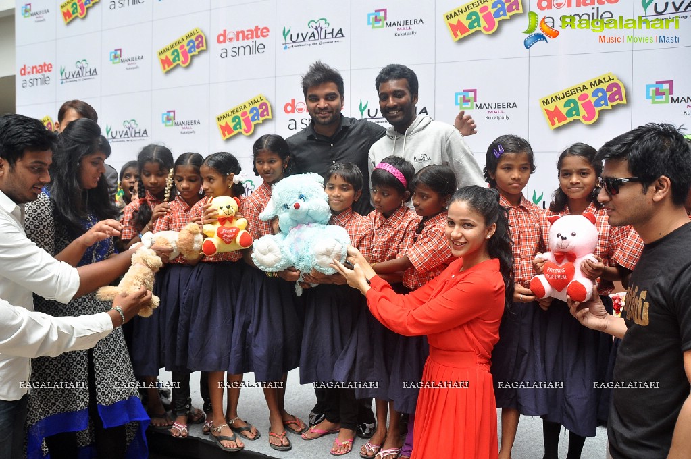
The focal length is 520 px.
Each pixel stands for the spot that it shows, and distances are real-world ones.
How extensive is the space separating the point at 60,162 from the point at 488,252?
1942mm

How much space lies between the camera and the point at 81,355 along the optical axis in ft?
7.78

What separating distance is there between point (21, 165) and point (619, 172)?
6.75 feet

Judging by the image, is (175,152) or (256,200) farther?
(175,152)

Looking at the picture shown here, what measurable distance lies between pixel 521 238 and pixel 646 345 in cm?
92

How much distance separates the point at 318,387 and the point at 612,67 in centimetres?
293

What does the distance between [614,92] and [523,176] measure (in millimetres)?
1768

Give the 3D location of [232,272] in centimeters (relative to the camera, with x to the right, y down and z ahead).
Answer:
(-62, 24, 284)

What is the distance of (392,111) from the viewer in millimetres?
3025

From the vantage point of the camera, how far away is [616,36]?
355 centimetres

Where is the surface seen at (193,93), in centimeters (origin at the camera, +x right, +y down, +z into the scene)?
(-148, -133, 504)

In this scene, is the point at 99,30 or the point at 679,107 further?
the point at 99,30

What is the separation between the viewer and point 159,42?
5191mm

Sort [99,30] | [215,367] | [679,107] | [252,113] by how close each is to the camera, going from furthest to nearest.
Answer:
[99,30], [252,113], [679,107], [215,367]

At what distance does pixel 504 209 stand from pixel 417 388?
0.93m

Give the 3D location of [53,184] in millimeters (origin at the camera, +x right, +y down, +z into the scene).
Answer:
(-1329, -205, 2359)

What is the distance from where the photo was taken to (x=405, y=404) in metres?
2.45

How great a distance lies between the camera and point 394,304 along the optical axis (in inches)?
81.5

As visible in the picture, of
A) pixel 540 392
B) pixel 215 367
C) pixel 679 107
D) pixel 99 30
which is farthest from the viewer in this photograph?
pixel 99 30

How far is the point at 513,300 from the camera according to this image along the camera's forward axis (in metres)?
2.21

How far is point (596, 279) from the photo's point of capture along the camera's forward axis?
213 centimetres

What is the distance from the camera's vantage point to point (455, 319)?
6.41 ft

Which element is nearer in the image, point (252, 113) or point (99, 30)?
point (252, 113)
